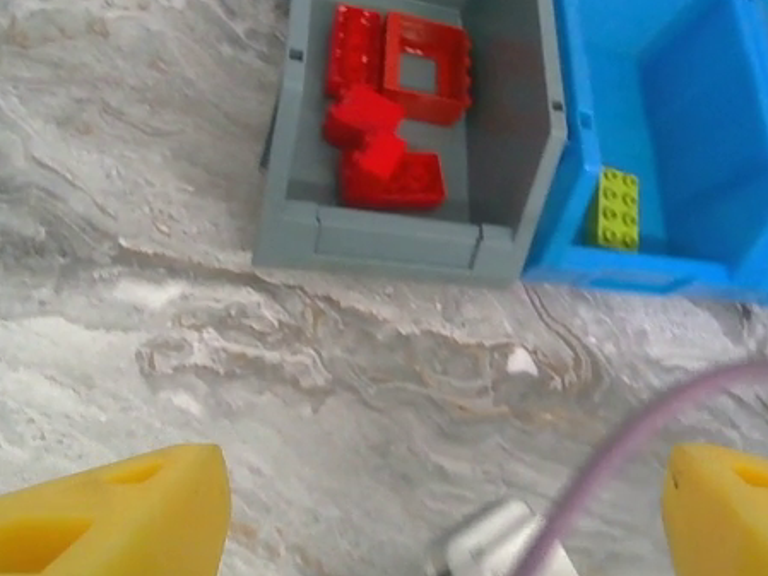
With x increasing rightward, is the step dx from the image centre to the lime green lego near (616, 209) positive?
=> yes
If a sheet were pulled sideways across the picture so it covered the lime green lego near (616, 209) before the red lego near (440, 43), which side would it come from, right or left?
=> right
Using the usual image convention with the origin at the top-left corner, which has a smaller row index: the red lego near (440, 43) or the lime green lego near (616, 209)?
=> the red lego
